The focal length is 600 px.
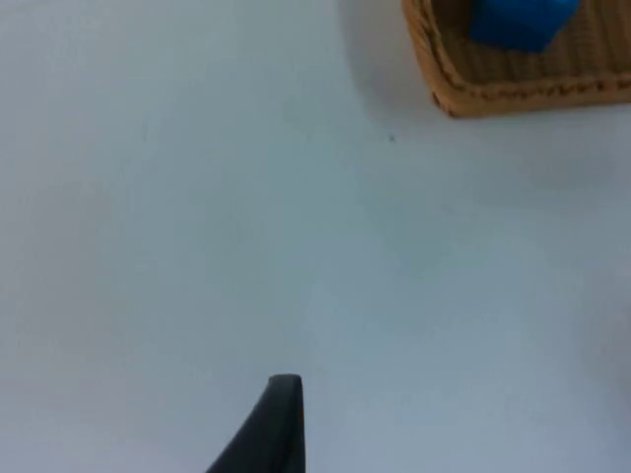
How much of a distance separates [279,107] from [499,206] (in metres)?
0.15

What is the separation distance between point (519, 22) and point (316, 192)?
156 millimetres

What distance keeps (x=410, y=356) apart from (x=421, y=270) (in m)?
0.05

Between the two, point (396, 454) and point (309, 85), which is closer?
point (396, 454)

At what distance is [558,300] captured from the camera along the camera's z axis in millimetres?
366

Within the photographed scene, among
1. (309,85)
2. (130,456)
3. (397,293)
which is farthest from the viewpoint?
(309,85)

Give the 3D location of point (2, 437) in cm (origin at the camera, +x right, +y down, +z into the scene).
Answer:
(-16.4, 9.8, 31.6)

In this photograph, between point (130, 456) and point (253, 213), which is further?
point (253, 213)

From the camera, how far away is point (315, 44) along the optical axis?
394mm

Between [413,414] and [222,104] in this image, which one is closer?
[413,414]

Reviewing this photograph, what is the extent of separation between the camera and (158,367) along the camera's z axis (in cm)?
33.3

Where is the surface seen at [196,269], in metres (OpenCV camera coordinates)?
(-0.071, 0.013, 0.348)

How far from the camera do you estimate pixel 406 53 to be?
39.9 centimetres

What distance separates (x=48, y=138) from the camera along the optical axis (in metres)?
0.36

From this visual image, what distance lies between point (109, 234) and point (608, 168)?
0.31m

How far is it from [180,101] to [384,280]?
0.544 feet

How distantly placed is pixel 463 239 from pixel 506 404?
98 mm

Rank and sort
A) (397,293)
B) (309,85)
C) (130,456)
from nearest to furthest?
(130,456) → (397,293) → (309,85)

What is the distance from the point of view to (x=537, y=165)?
387mm

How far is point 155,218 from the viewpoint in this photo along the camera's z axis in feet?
1.16

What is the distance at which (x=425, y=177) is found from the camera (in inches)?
14.86

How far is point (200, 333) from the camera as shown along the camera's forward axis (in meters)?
0.34

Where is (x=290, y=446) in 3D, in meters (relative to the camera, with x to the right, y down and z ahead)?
(-0.004, 0.030, 0.091)
